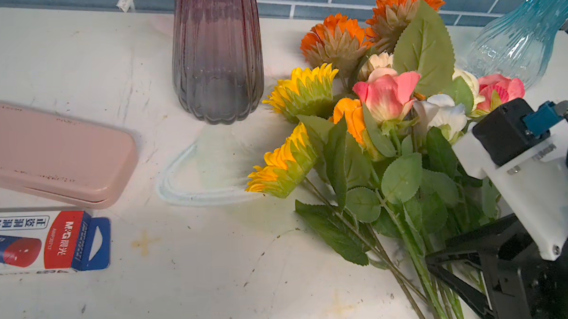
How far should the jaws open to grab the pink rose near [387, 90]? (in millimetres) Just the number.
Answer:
63
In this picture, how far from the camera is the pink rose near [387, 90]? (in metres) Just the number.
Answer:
0.320
